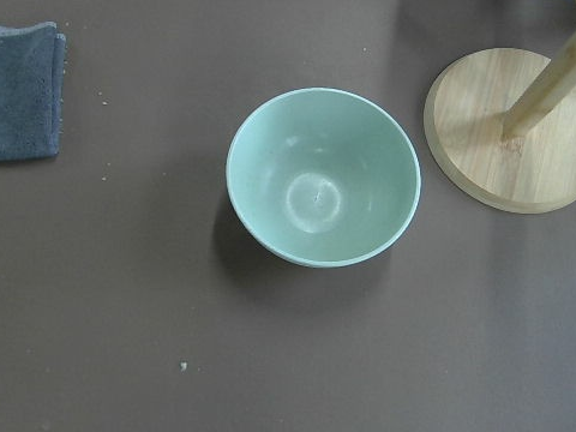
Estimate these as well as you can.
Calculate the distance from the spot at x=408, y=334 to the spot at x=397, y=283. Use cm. 3.7 cm.
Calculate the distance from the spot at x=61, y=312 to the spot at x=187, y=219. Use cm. 11.1 cm.
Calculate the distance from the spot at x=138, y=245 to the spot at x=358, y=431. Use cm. 20.4 cm.
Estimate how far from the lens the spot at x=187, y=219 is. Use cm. 42.3 cm.
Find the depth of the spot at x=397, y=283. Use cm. 41.7 cm.
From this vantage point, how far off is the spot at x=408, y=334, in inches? 15.9 in.
